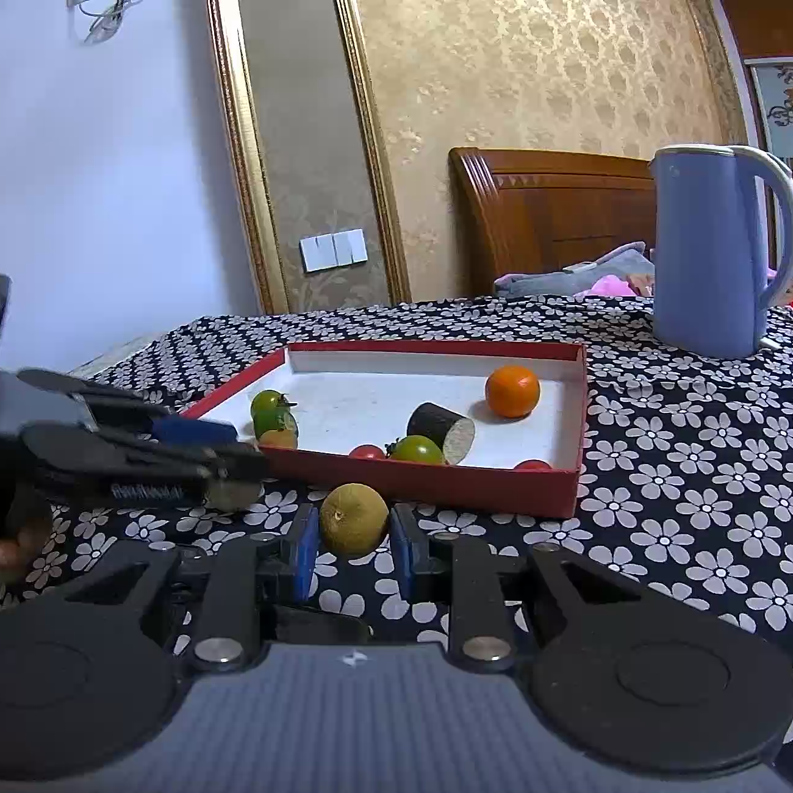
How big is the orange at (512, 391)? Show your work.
Physical span: about 4.0 cm
Opposite edges: (512, 365), (512, 418)
Span in the image = 418 - 365 = 53 px
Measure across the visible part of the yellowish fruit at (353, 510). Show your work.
Physical span: about 2.2 cm
Opposite edges: (350, 554), (356, 483)
Span in the image = sqrt((356 - 350)^2 + (554 - 483)^2) = 71 px
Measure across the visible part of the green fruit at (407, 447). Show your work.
Physical span: about 3.3 cm
Opposite edges: (388, 445), (441, 451)
Span in the image = sqrt((441 - 388)^2 + (451 - 445)^2) = 53 px
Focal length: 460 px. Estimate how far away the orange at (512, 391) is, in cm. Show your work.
Distance from the camera = focal length * physical span / span in the image = 460 * 4.0 / 53 = 34.7 cm
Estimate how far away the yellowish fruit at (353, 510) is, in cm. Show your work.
Distance from the camera = focal length * physical span / span in the image = 460 * 2.2 / 71 = 14.3 cm
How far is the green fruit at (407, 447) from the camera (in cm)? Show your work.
Distance from the camera = focal length * physical span / span in the image = 460 * 3.3 / 53 = 28.6 cm
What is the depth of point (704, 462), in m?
0.23
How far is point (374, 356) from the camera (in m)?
0.46
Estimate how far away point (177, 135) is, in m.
1.00
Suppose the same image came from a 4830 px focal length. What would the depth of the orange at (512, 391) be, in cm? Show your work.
Distance from the camera = focal length * physical span / span in the image = 4830 * 4.0 / 53 = 364.5 cm
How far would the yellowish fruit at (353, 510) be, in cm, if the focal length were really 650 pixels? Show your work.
Distance from the camera = focal length * physical span / span in the image = 650 * 2.2 / 71 = 20.1 cm
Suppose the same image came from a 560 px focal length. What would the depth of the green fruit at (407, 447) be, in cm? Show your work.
Distance from the camera = focal length * physical span / span in the image = 560 * 3.3 / 53 = 34.9 cm
